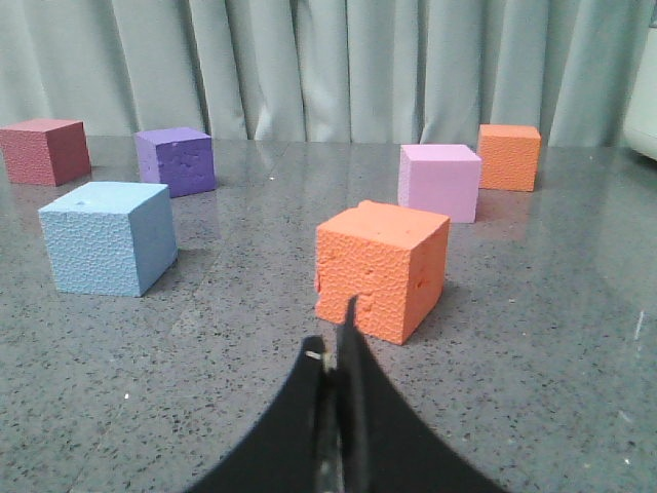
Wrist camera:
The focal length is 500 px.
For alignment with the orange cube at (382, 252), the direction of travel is right.
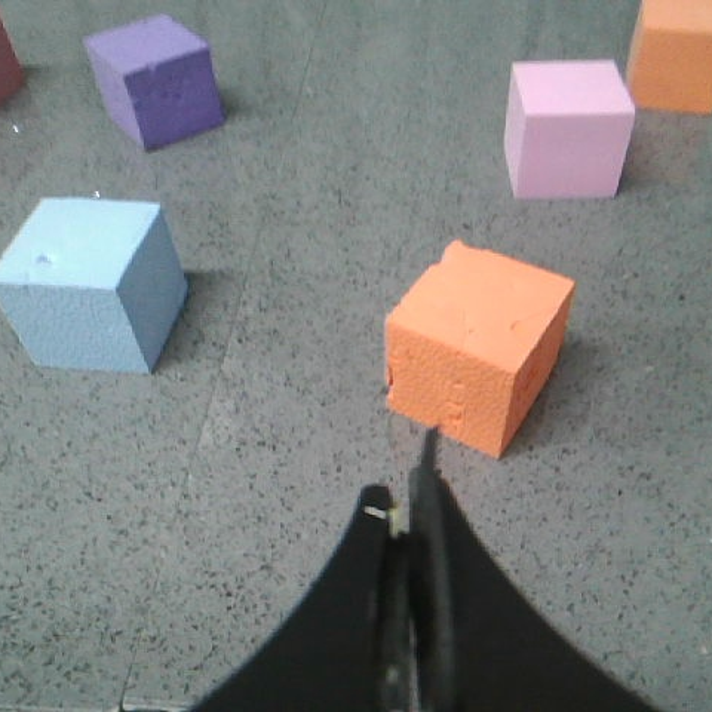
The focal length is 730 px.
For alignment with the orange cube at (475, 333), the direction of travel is right.
